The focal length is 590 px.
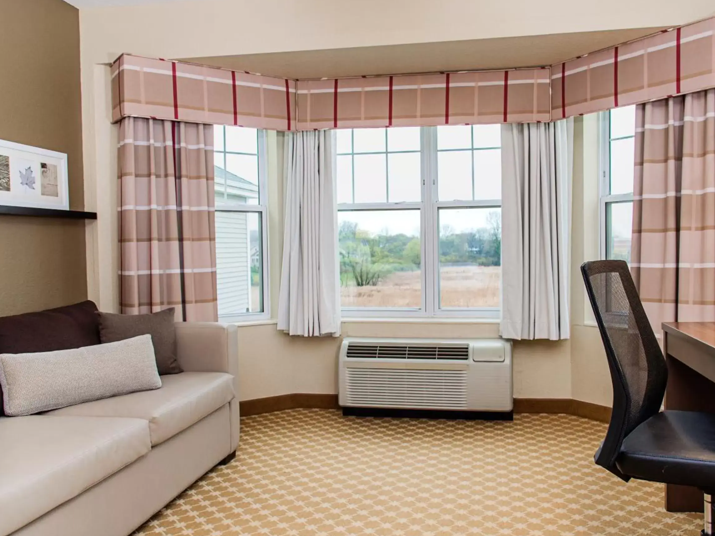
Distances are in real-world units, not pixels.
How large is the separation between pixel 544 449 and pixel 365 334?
1380mm

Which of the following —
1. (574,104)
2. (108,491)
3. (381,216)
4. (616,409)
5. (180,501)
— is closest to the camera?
(616,409)

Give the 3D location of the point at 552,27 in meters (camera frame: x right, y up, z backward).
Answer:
(1.00, 1.23, -2.96)

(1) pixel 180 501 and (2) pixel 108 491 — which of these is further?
(1) pixel 180 501

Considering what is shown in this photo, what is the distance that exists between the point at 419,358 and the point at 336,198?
1191 mm

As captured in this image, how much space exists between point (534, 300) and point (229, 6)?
246 centimetres

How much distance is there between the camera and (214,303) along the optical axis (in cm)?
360

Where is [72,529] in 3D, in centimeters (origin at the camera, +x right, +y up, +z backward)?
(-89, -82, -192)

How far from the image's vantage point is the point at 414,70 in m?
3.59

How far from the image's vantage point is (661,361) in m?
1.96

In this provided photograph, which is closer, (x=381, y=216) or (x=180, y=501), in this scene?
(x=180, y=501)

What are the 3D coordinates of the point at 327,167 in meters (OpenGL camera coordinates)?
(-0.19, 0.65, -3.81)

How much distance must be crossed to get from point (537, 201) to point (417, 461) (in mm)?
1690

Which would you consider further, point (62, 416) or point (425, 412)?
point (425, 412)

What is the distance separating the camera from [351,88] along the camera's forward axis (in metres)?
3.73

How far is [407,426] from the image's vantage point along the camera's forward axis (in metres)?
3.56

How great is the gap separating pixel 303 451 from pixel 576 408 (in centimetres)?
172

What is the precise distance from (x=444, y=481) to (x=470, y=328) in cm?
129

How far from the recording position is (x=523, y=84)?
3.48 metres

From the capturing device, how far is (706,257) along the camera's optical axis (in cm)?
278

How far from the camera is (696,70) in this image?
9.10 feet

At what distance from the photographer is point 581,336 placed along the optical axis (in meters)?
3.61

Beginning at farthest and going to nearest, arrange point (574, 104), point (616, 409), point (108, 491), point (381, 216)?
point (381, 216) → point (574, 104) → point (108, 491) → point (616, 409)
